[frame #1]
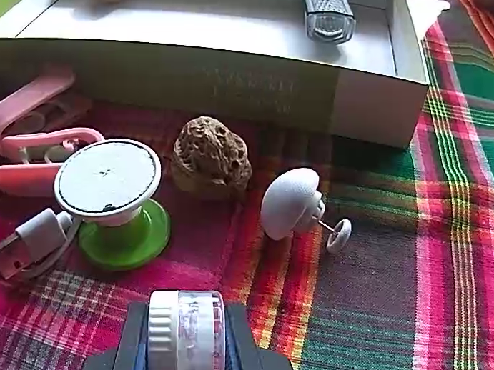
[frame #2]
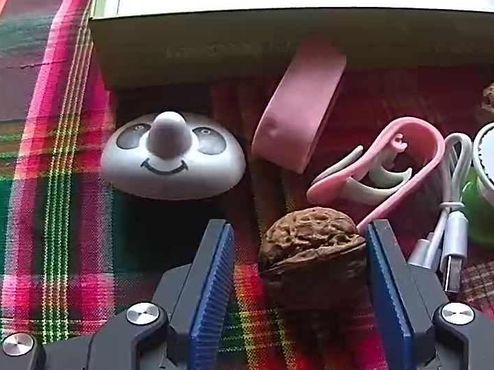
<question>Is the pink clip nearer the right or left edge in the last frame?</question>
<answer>right</answer>
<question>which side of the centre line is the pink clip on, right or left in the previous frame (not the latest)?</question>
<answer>left</answer>
